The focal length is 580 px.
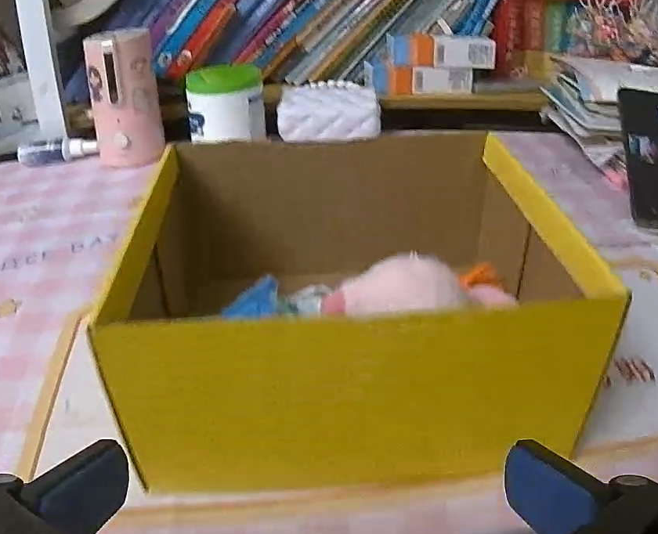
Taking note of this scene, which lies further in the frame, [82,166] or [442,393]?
[82,166]

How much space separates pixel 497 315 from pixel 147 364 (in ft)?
0.498

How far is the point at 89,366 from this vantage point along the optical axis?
1.269 feet

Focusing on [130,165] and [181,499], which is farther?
[130,165]

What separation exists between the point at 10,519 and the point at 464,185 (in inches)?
16.36

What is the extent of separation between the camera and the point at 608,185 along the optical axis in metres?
0.641

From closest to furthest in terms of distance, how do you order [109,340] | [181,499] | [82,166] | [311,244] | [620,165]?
[109,340]
[181,499]
[311,244]
[620,165]
[82,166]

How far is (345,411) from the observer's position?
0.266 metres

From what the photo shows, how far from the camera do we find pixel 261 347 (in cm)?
24.1

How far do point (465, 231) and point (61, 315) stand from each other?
1.096 feet

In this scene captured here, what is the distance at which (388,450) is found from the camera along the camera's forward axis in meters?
0.284

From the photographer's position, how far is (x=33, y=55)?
68.0cm

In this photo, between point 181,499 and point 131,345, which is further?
point 181,499

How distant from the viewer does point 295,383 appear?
0.254 meters

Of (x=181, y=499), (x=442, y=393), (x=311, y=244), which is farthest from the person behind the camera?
(x=311, y=244)

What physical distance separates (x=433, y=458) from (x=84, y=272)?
13.87 inches

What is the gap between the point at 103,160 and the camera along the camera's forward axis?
2.286 feet

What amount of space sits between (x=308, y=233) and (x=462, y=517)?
0.250m

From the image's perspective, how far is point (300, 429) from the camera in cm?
27.1

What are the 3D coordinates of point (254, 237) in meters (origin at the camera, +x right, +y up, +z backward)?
(-0.058, 0.023, -0.456)

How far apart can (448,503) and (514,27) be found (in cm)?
74.5

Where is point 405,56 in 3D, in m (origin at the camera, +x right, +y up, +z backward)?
(0.106, 0.291, -0.770)

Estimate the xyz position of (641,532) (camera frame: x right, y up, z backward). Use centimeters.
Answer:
(4.6, -3.7, -7.0)
